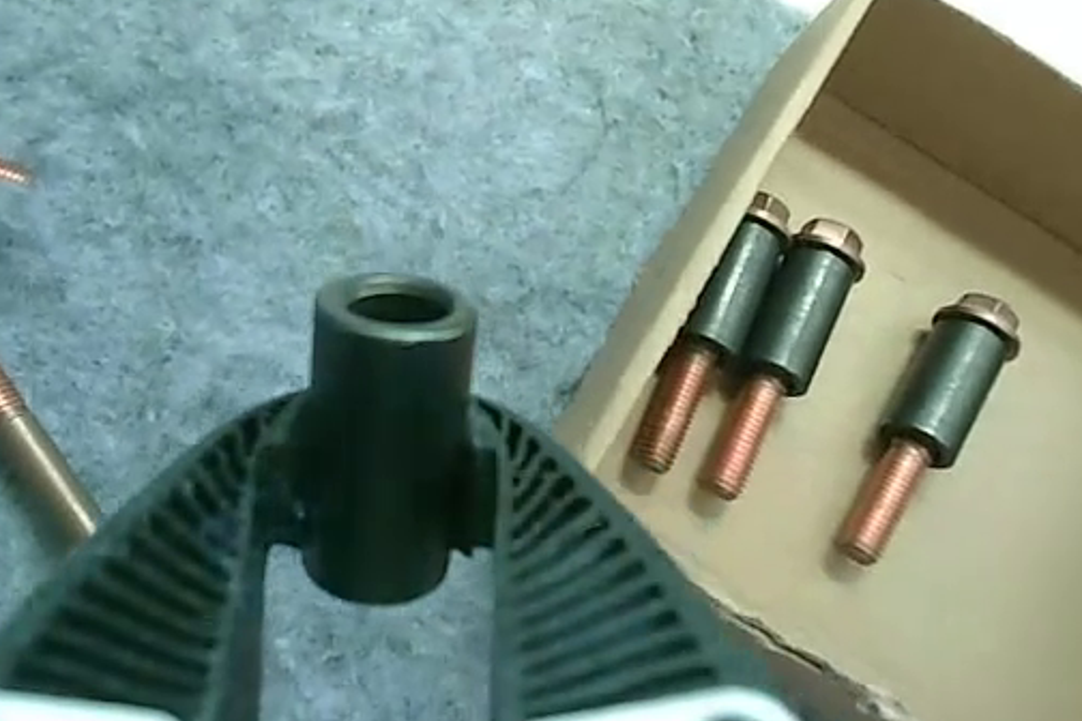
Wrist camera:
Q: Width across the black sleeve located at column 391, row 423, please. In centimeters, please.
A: About 2.1cm
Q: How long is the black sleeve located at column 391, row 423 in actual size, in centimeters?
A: About 3.9cm
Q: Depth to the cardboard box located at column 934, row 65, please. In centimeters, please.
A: About 25.2cm
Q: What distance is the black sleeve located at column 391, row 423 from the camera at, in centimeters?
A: About 10.8cm
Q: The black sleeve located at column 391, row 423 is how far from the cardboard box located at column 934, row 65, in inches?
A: About 8.2in
